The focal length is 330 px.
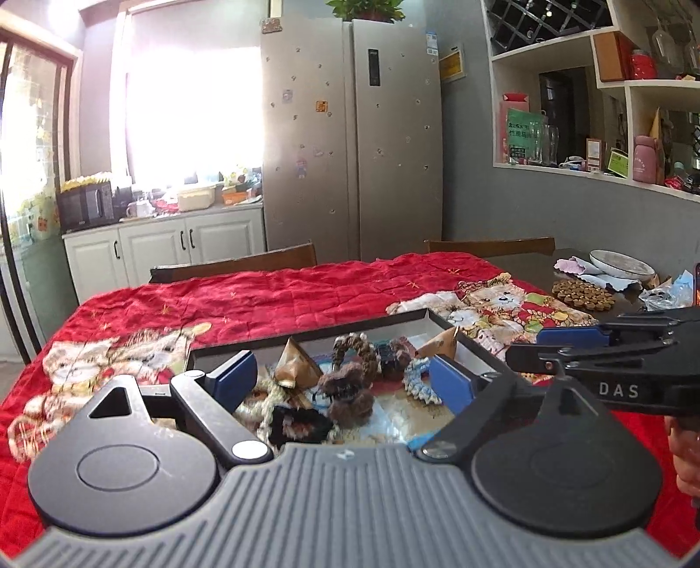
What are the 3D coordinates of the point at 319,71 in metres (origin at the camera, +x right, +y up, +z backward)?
(-0.126, 0.953, -1.288)

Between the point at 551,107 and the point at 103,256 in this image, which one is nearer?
the point at 103,256

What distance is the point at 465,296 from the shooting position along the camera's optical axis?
55.5 centimetres

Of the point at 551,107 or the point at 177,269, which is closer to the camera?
the point at 177,269

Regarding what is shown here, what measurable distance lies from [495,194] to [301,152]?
35.45 inches

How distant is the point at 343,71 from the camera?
1312 mm

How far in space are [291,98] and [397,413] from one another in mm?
1410

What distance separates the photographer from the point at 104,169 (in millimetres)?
1733

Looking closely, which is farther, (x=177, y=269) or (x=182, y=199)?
(x=182, y=199)

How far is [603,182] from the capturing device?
2.531 ft

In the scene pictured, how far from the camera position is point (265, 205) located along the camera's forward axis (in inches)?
56.56

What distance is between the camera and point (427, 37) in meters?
1.340

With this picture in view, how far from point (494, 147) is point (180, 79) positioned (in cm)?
206.1

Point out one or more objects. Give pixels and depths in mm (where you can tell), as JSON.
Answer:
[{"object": "shallow black-rimmed tray", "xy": [397, 320], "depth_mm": 432}, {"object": "braided brown scrunchie", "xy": [361, 349], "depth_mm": 338}, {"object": "red quilted tablecloth", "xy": [262, 301], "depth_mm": 563}, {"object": "black fuzzy scrunchie", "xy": [299, 424], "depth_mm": 269}, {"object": "whole blue ring", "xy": [415, 386]}]

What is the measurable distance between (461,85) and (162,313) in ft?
5.421

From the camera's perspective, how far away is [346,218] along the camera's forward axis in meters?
1.546

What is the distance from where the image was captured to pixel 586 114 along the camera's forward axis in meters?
2.030

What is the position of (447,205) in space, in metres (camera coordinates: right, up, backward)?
(0.554, 0.398, -1.710)
